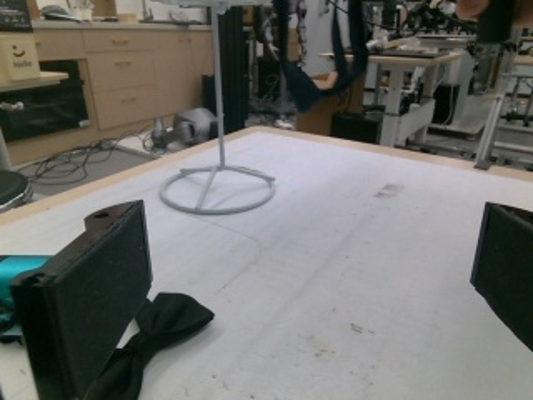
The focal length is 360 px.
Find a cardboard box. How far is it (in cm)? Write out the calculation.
Location: (5, 52)
Opposite edges: (4, 34), (4, 80)
Span in pixels = 80 − 34 = 46 px
Real span ≈ 15.7 cm
Depth = focal length × real span / span in pixels = 360 × 15.7 / 46 = 122.9 cm
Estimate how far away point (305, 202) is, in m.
0.409
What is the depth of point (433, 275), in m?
0.291
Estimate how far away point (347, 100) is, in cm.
239.8
